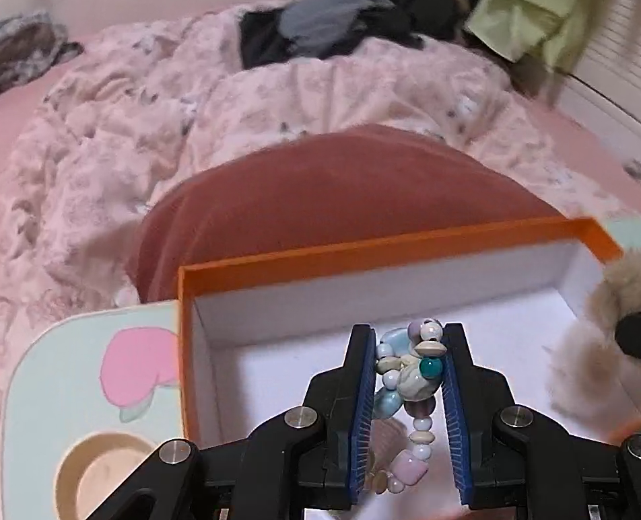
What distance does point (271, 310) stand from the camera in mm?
210

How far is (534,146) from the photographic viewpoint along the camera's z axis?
0.584m

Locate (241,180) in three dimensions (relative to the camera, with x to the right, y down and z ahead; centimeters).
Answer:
(-5.9, -5.7, 29.8)

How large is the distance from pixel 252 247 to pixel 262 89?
389 millimetres

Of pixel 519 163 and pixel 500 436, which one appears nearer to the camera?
pixel 500 436

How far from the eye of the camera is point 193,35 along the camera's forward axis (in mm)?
804

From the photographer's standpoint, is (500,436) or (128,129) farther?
(128,129)

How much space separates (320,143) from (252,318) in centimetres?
18.5

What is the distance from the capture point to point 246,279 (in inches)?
7.54

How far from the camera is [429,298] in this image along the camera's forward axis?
0.763 ft

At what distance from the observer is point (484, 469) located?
0.065 metres

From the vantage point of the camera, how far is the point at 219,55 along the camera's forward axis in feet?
2.486

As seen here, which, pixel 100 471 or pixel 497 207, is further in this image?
pixel 497 207

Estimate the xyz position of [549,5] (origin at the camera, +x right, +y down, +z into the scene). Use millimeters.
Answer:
(518, -611, 735)

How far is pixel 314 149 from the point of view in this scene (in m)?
0.329

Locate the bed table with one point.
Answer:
[44,399]

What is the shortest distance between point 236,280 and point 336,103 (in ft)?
1.515

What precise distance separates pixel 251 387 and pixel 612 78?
40.22 inches
